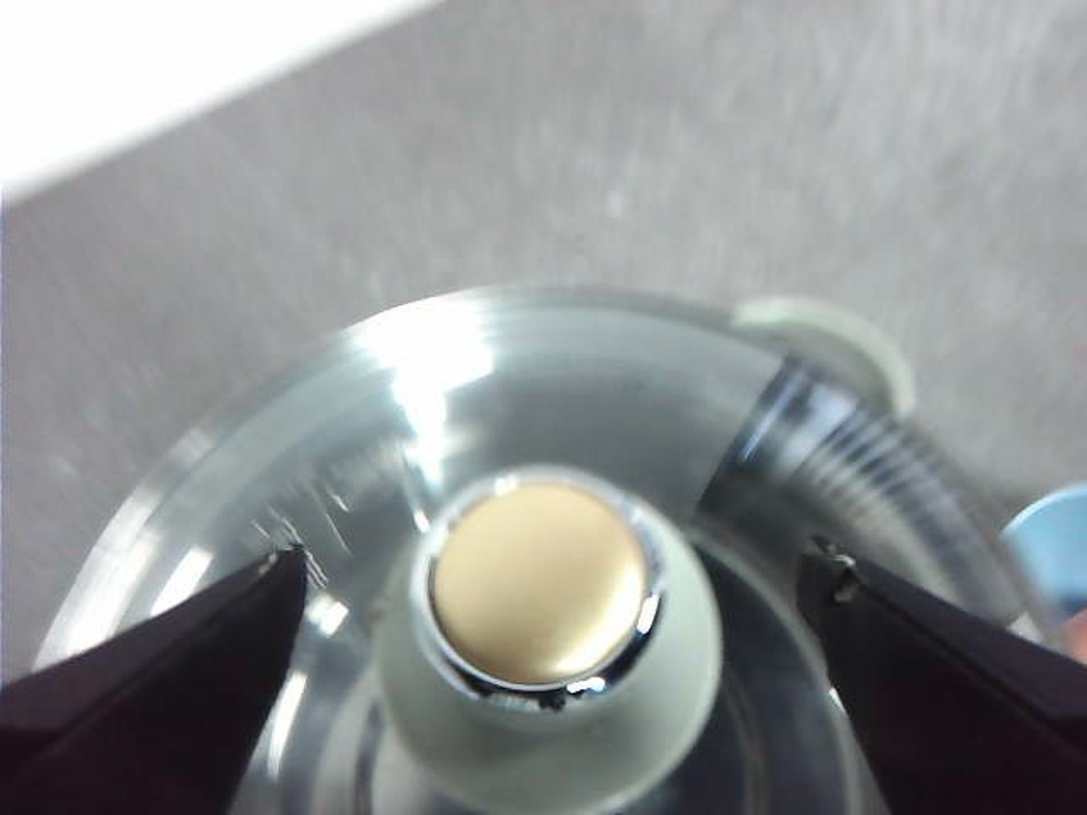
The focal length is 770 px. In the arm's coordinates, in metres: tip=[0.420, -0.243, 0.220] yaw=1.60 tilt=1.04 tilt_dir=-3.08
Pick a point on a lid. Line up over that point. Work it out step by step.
Lid: pixel (642, 394)
Going straight down, the gripper lands at: (558, 587)
Gap right in the picture ≈ 0.024 m
Gap up in the picture ≈ 0.096 m
Picture right, in the arm's axes = (cos(yaw), sin(yaw)) = (cos(1.60), sin(1.60)) = (-0.029, 1.000)
Picture up, in the arm's axes = (-sin(yaw), cos(yaw)) = (-1.000, -0.029)
Move = gap right * picture right + gap up * picture up = 0.024 * (-0.029, 1.000) + 0.096 * (-1.000, -0.029) = (-0.097, 0.021) m
Target = tip + move = (0.420, -0.243) + (-0.097, 0.021) = (0.323, -0.222) m
Length of the move = sqrt((-0.097)^2 + 0.021^2) = 0.099 m
Already lined up (within 0.02 m)? 0.099 >= 0.02, so no
